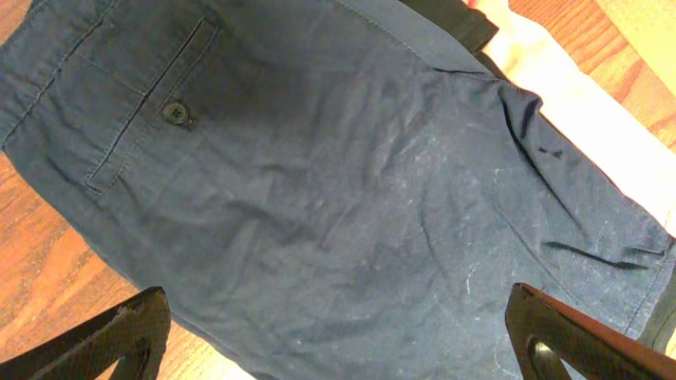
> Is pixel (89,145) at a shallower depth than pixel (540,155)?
yes
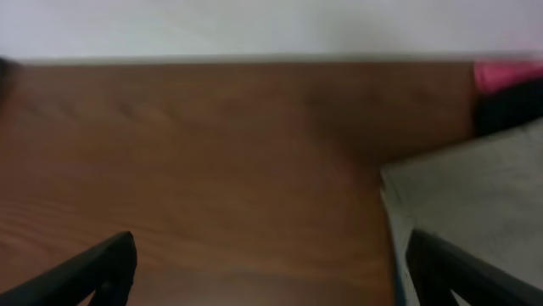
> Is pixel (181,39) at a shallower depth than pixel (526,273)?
no
